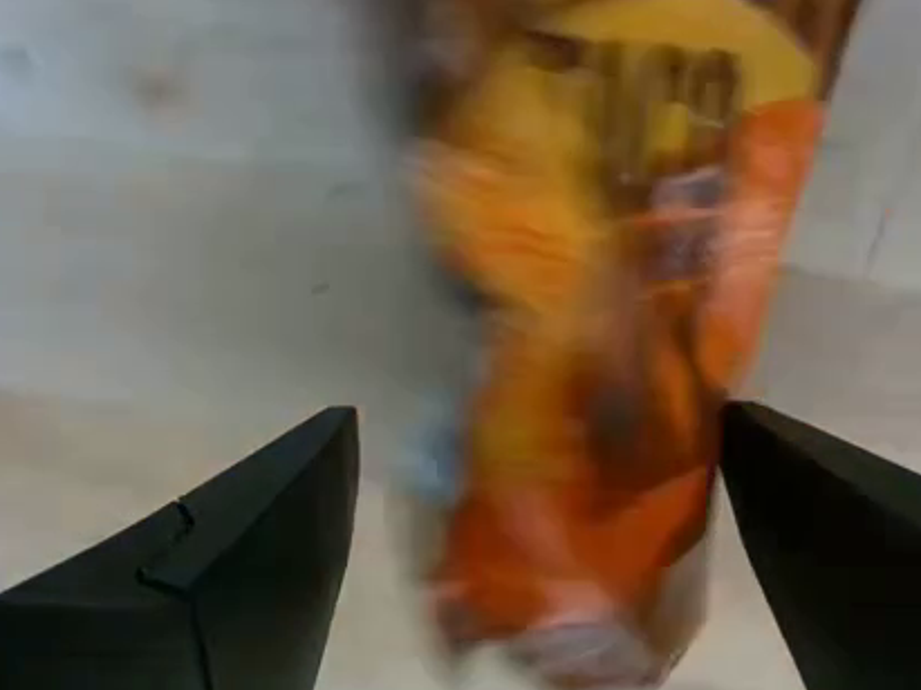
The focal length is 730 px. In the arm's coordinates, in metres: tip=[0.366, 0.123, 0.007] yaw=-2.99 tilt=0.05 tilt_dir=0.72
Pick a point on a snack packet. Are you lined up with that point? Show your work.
Snack packet: pixel (615, 305)
Where the gripper would land: (557, 443)
Error right in the image ≈ 0.006 m
Error up in the image ≈ 0.025 m
Image right, in the arm's axes = (cos(yaw), sin(yaw)) = (cos(-2.99), sin(-2.99)) = (-0.989, -0.151)
Image up, in the arm's axes = (-sin(yaw), cos(yaw)) = (0.151, -0.989)
Move = error right * image right + error up * image up = 0.006 * (-0.989, -0.151) + 0.025 * (0.151, -0.989) = (-0.002, -0.026) m
Goal = tip + move = (0.366, 0.123) + (-0.002, -0.026) = (0.364, 0.097) m
Distance to move = sqrt((-0.002)^2 + (-0.026)^2) = 0.026 m
Lined up (within 0.02 m)? 0.026 >= 0.02, so no
